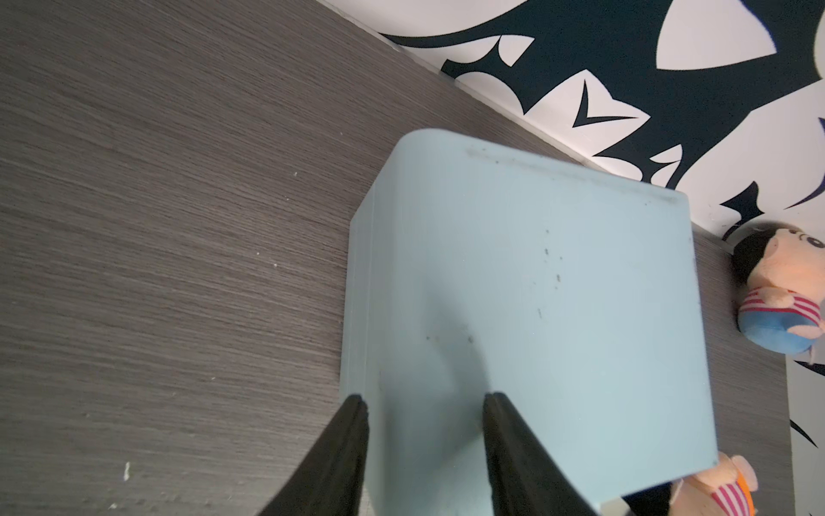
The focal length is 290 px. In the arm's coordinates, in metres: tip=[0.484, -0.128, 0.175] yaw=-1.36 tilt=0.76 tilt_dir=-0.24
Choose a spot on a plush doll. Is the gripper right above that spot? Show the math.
Plush doll: pixel (714, 493)
Going straight down, the gripper lands at: (419, 411)
Offset right in the image ≈ 0.354 m
Offset up in the image ≈ -0.137 m
Image right, in the arm's axes = (cos(yaw), sin(yaw)) = (cos(-1.36), sin(-1.36)) = (0.209, -0.978)
Image up, in the arm's axes = (-sin(yaw), cos(yaw)) = (0.978, 0.209)
Move = offset right × image right + offset up × image up = 0.354 × (0.209, -0.978) + (-0.137) × (0.978, 0.209) = (-0.060, -0.375) m
Target = tip + move = (0.484, -0.128) + (-0.060, -0.375) = (0.424, -0.503) m
Length of the move = √((-0.060)² + (-0.375)²) = 0.380 m
Lined up (within 0.02 m)? 0.380 ≥ 0.02, so no
